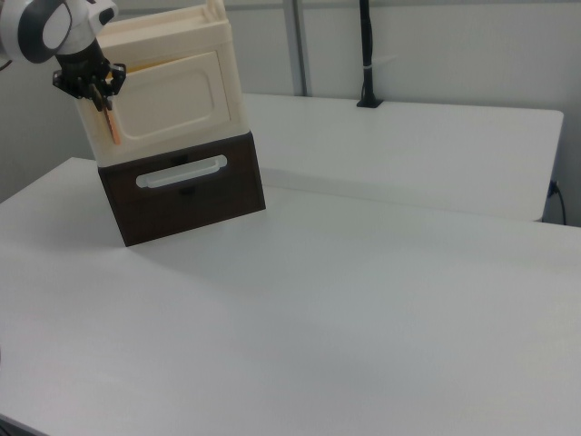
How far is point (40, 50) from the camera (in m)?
0.776
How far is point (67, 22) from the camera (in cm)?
80.7
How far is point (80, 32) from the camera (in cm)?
87.6
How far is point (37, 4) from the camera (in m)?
0.758
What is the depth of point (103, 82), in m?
1.011
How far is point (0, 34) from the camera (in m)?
0.751
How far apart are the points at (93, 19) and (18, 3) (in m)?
0.156
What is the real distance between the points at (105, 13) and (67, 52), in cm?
9.1
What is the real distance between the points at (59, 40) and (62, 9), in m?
0.043
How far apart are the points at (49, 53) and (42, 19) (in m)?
0.050
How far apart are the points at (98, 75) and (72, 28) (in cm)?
13.7
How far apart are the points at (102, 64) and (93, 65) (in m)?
0.026
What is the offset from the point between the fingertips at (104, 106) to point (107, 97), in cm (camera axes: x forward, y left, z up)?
-3.0, -1.5, 1.1
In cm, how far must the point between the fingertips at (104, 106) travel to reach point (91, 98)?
4.4
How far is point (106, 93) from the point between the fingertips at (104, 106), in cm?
5.5
